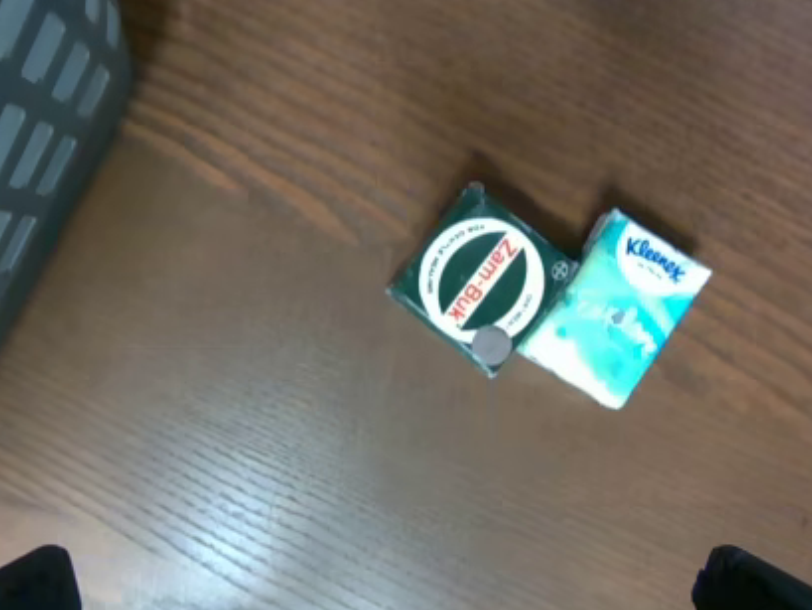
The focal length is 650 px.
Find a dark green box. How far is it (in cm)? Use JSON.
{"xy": [483, 279], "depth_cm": 28.5}
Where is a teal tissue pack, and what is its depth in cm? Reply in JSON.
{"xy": [598, 338], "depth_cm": 28.0}
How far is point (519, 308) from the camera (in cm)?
28.5
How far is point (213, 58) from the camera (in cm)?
30.6
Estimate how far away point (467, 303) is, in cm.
28.5
